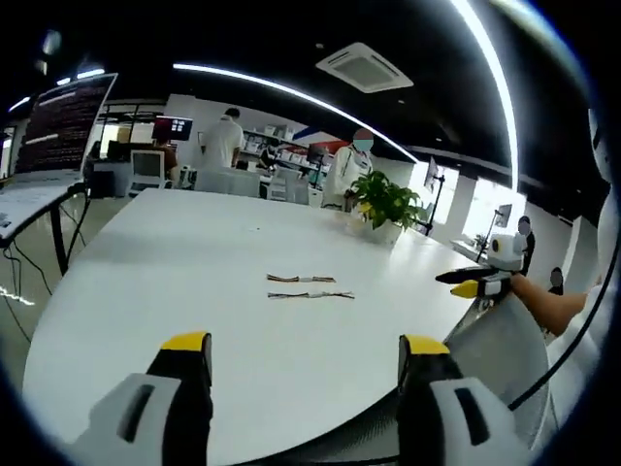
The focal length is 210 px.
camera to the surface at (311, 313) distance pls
That's 33.0 centimetres.
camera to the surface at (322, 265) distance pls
That's 52.6 centimetres.
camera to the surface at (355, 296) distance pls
That's 41.7 centimetres.
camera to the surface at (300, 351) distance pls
That's 24.1 centimetres.
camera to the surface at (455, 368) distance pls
That's 6.0 centimetres.
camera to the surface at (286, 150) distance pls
That's 549.1 centimetres.
